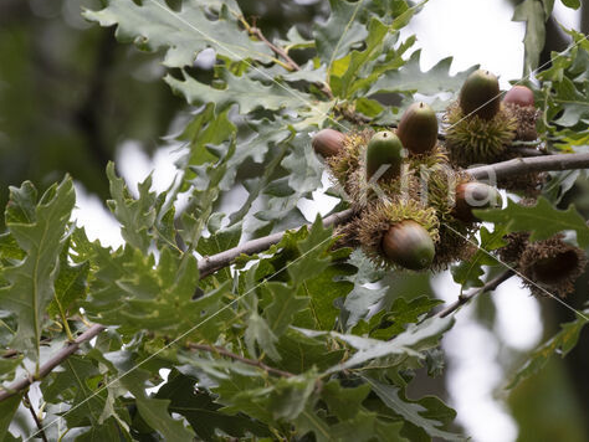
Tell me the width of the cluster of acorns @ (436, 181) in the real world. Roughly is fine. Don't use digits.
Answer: four inches
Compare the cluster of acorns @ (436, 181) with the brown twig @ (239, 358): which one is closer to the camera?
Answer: the brown twig
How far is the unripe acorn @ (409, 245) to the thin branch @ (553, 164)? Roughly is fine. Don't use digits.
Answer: three inches
